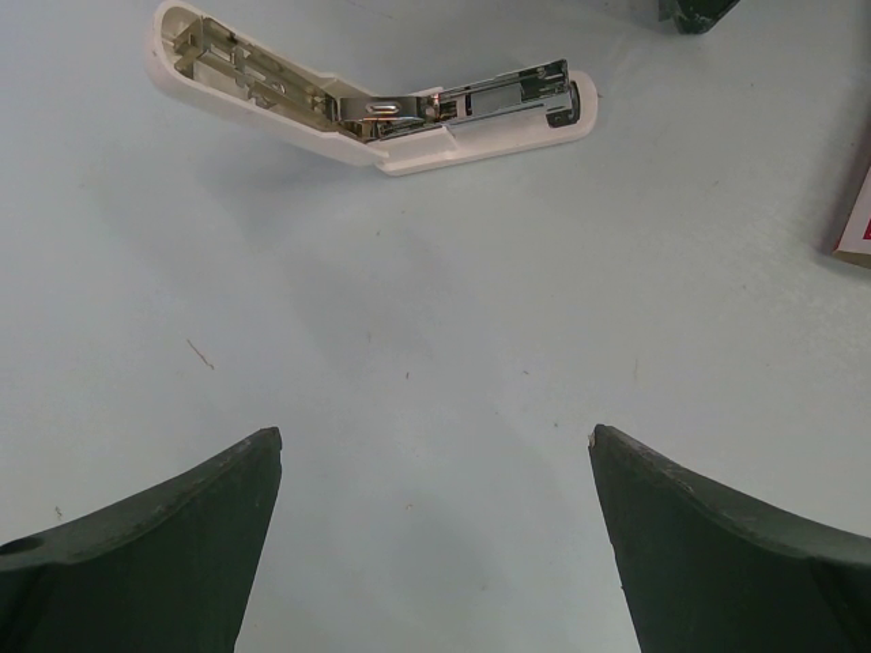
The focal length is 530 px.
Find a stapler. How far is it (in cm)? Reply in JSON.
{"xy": [200, 61], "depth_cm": 17.7}
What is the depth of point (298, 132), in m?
0.211
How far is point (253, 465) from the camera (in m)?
0.125
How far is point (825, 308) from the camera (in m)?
0.201
